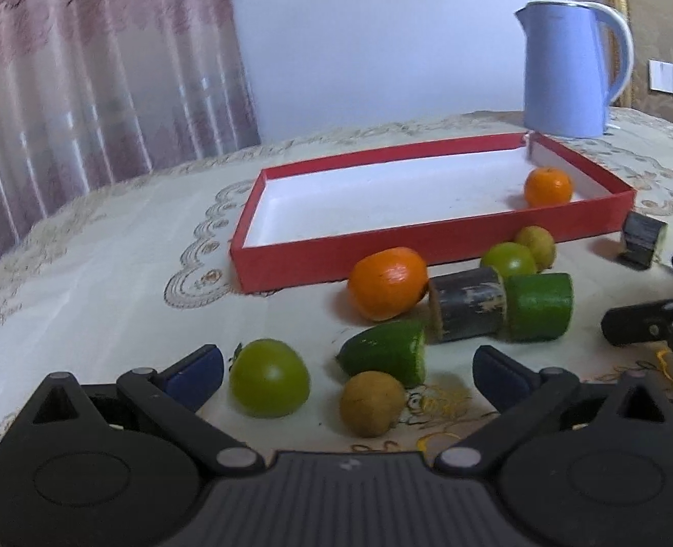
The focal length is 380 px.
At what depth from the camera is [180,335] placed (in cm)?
23.0

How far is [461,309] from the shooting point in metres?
0.18

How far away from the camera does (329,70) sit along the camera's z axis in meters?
1.16

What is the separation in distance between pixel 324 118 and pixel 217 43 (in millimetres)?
490

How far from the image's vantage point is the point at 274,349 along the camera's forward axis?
0.536ft

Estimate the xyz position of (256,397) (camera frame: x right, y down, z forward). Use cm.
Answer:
(-3.4, 5.3, 15.4)

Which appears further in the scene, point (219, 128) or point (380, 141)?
point (219, 128)

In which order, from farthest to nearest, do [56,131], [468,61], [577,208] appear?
[468,61] > [56,131] > [577,208]

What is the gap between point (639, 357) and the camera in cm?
14.6

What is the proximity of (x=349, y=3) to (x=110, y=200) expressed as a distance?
3.173 ft

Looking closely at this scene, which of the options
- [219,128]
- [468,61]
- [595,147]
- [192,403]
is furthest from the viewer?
[219,128]

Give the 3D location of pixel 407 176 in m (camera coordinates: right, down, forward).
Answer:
(0.076, -0.104, 0.398)

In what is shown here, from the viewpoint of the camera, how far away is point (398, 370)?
0.512 ft

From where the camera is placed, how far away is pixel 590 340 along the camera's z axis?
167mm

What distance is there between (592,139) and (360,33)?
2.842ft

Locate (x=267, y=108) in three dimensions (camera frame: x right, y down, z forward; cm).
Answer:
(-25.8, -60.2, 130.0)

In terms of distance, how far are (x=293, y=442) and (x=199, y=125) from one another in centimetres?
123.4

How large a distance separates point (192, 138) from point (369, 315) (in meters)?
1.16

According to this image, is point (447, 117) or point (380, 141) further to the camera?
point (447, 117)

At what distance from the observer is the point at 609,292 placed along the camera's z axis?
195 mm

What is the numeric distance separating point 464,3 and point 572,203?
3.426ft

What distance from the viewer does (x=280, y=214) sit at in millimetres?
367

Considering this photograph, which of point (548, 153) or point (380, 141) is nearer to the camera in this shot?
point (548, 153)
